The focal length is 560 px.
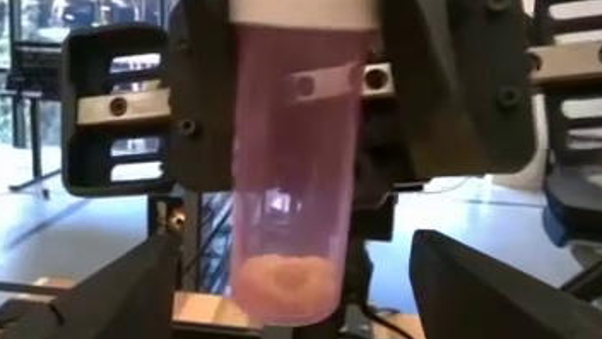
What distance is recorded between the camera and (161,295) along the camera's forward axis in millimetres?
89

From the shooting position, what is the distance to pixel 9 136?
14.414ft

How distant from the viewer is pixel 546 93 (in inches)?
6.52

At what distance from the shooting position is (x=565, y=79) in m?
0.161

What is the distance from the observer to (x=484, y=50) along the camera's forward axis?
0.146 meters

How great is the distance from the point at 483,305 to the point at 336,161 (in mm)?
31

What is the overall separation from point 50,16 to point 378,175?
15.412 ft

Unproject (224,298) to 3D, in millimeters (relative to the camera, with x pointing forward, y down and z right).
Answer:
(756, 177, -106)

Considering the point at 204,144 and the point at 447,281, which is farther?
the point at 204,144

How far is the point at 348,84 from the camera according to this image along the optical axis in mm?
95

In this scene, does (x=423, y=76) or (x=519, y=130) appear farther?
(x=519, y=130)

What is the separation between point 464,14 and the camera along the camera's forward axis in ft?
0.479

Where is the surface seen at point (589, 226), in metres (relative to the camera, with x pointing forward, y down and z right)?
(2.389, 0.233, 1.165)

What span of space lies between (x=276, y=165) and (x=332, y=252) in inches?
0.68

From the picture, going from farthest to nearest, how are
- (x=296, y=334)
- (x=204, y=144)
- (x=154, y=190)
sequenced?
(x=296, y=334) > (x=154, y=190) > (x=204, y=144)

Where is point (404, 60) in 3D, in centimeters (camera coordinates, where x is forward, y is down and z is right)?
(10.6, -2.0, 1.9)

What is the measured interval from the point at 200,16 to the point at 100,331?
5.5 cm

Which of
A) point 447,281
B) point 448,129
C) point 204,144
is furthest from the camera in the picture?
point 204,144

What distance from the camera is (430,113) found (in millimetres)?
122

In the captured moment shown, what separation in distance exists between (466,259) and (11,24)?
490.0 cm

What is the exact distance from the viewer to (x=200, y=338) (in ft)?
2.057

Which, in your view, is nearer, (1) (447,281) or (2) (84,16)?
(1) (447,281)
